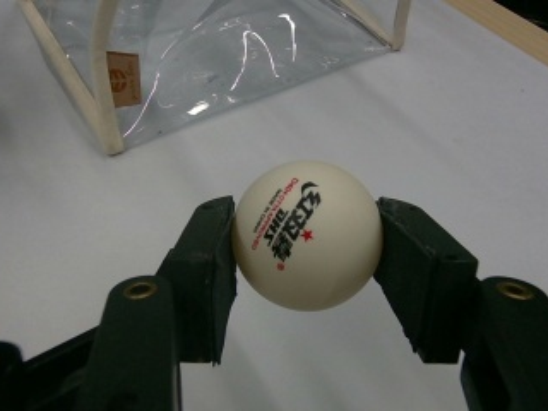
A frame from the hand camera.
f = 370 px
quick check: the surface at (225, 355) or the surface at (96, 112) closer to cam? surface at (225, 355)
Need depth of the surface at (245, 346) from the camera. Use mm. 169
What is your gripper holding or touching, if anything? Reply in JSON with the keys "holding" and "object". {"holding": true, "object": "off-white table tennis ball with red and black printing"}
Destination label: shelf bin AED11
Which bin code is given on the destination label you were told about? AED11
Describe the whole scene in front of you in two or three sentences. A dark two-fingered gripper is holding an off-white ball with red and black printing above a pale grey-white surface. Behind it lies a clear plastic pouch or case with cream edging and a small brown label. A strip of light wood-coloured edge shows in the top right corner.
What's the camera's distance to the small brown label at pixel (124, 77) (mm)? 214
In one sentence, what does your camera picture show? It shows a printed off-white table tennis ball held between two dark gripper fingers over a pale surface, with a clear plastic case with cream trim behind it.
